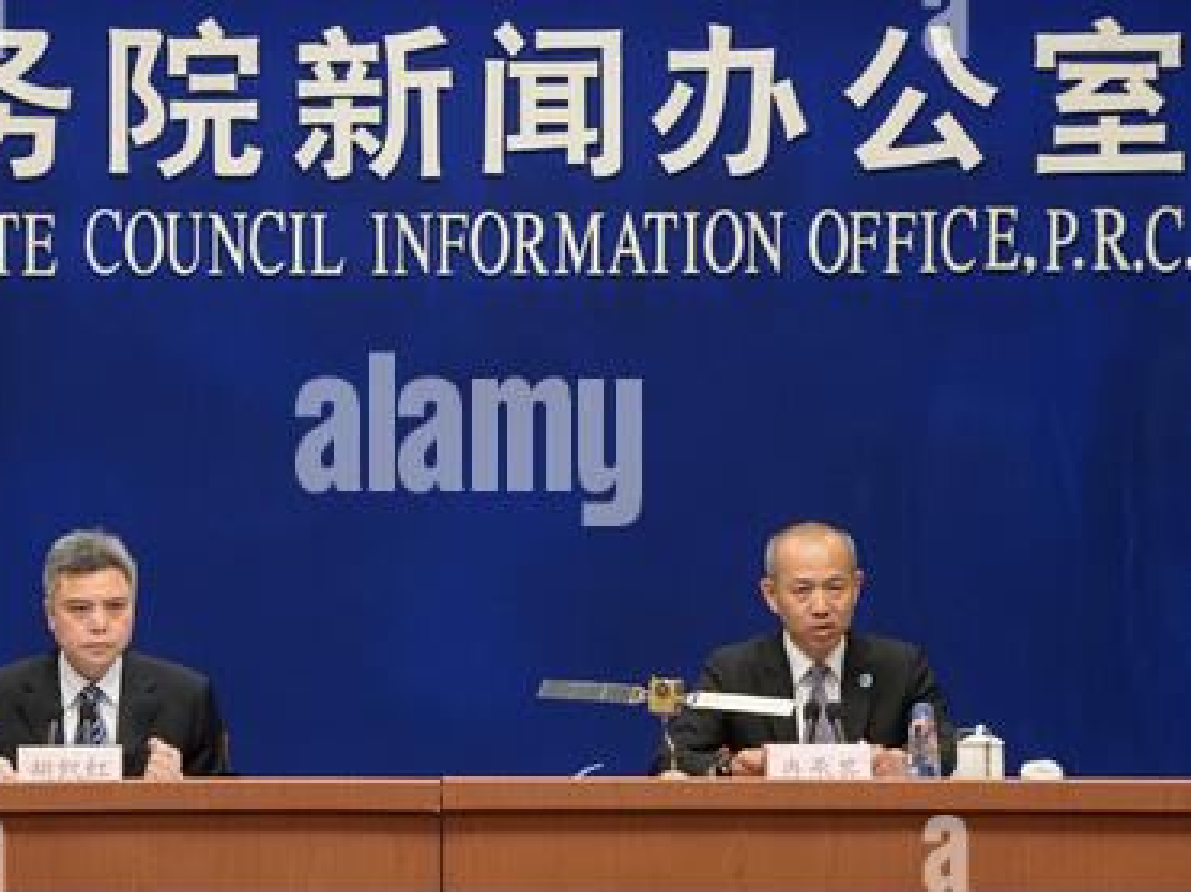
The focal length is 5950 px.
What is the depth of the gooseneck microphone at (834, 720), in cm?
939.1
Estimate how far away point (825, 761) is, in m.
8.062
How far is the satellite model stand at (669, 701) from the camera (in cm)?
916.4
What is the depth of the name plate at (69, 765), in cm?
816.4
